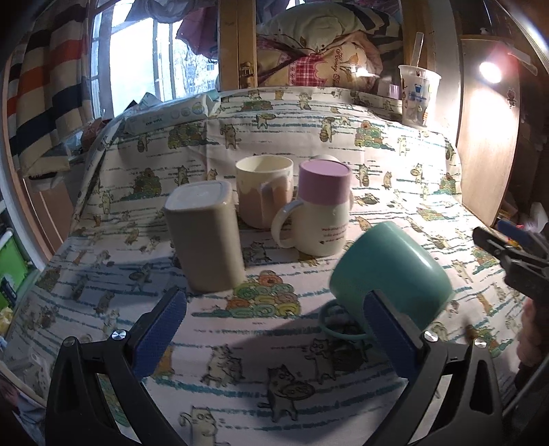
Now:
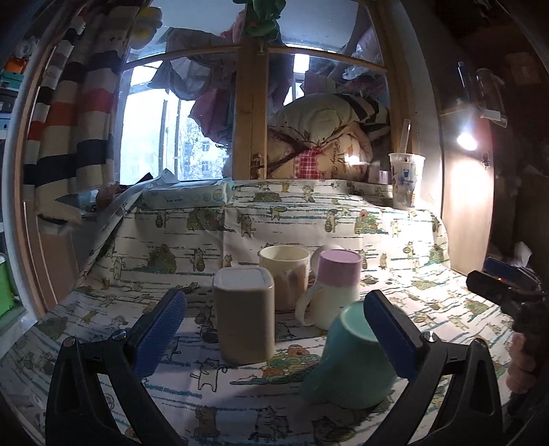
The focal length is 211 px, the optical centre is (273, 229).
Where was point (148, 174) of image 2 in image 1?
[133, 101]
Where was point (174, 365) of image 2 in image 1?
[144, 296]
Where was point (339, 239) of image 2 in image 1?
[336, 150]
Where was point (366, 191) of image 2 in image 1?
[373, 103]
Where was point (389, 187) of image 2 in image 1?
[400, 102]
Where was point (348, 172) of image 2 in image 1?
[353, 82]
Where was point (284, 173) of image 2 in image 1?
[279, 80]
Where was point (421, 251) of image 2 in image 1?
[431, 177]
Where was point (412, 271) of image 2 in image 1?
[419, 197]
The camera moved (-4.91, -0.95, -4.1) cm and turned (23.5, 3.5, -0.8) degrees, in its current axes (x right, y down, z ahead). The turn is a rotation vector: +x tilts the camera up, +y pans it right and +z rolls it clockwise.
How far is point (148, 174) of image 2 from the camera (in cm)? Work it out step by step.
Same point in image 1: (133, 101)
Lens distortion: too large to triangulate
Depth ≈ 57.0 cm
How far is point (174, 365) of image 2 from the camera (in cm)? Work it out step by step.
Same point in image 1: (144, 296)
Lens distortion: too large to triangulate
Depth ≈ 19.0 cm
